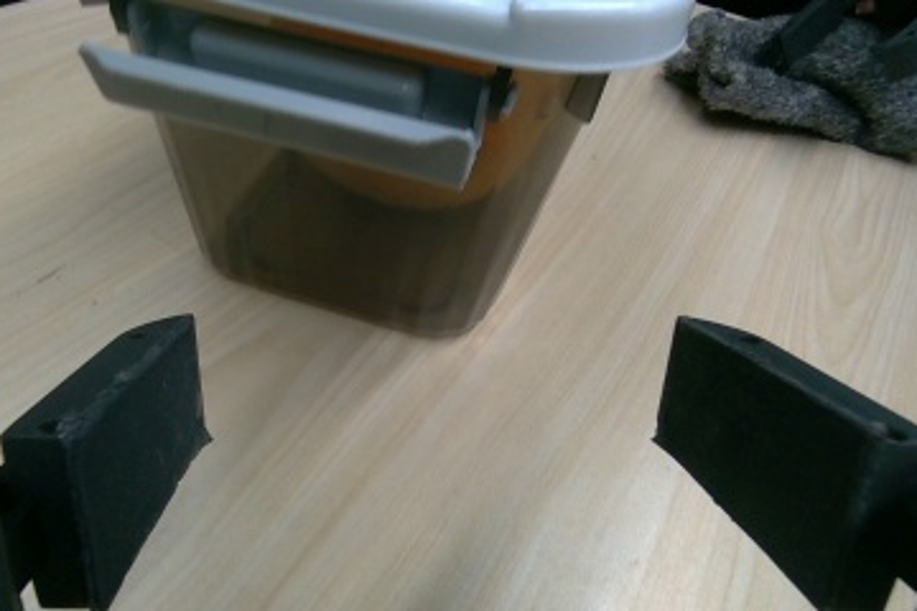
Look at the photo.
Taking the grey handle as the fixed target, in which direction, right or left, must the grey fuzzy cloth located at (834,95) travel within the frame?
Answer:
left
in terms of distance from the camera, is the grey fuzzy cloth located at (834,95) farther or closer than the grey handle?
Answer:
farther
